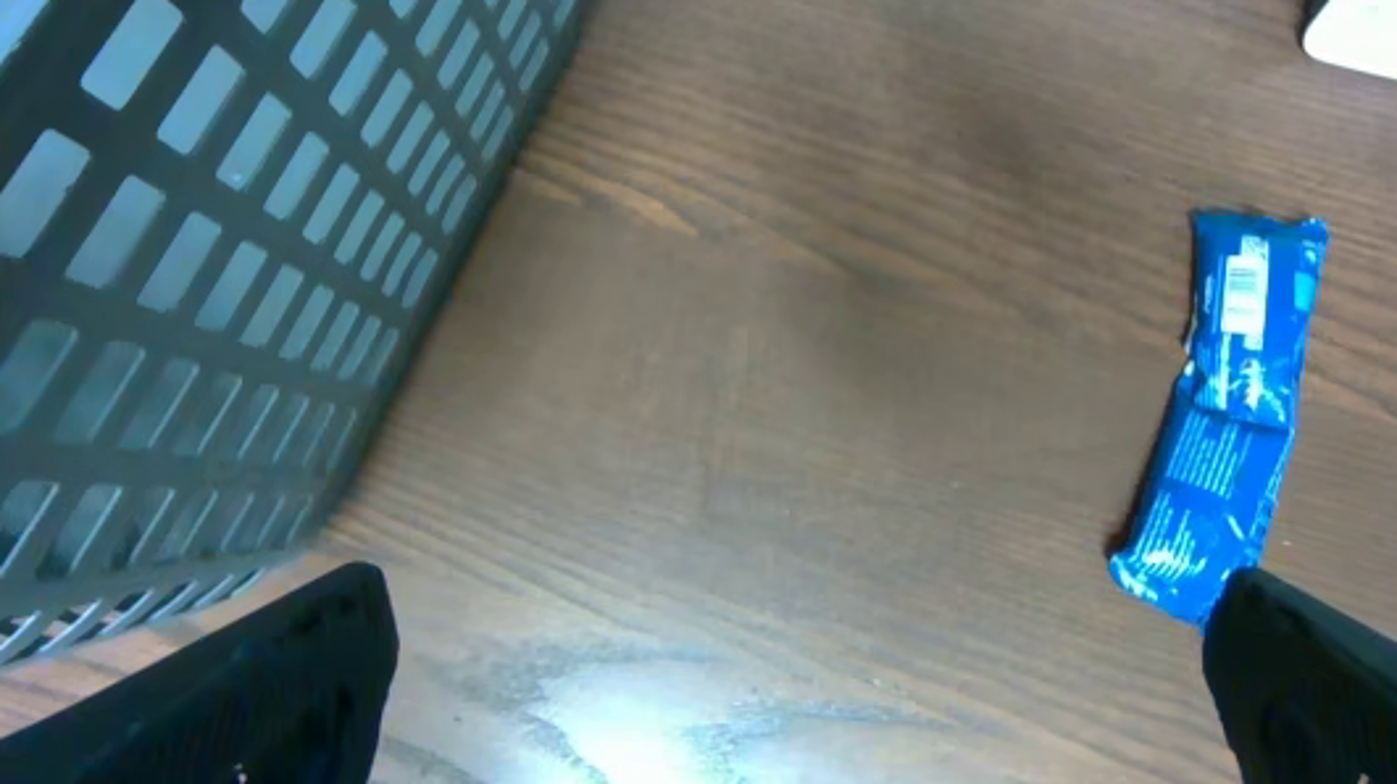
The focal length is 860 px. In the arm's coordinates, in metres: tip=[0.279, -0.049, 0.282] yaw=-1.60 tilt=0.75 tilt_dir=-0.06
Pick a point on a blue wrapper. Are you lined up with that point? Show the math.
Blue wrapper: at (1229, 424)
Going straight down, the gripper lands at: (767, 578)
Error right in the picture ≈ 0.201 m
Error up in the picture ≈ 0.068 m
Picture right, in the arm's axes = (cos(yaw), sin(yaw)) = (cos(-1.60), sin(-1.60)) = (-0.029, -1.000)
Picture up, in the arm's axes = (-sin(yaw), cos(yaw)) = (1.000, -0.029)
Move = error right × picture right + error up × picture up = 0.201 × (-0.029, -1.000) + 0.068 × (1.000, -0.029) = (0.062, -0.203) m
New position = tip + move = (0.279, -0.049) + (0.062, -0.203) = (0.341, -0.252) m
Length of the move = √(0.062² + (-0.203)²) = 0.212 m
Lined up (within 0.02 m)? 0.212 ≥ 0.02, so no
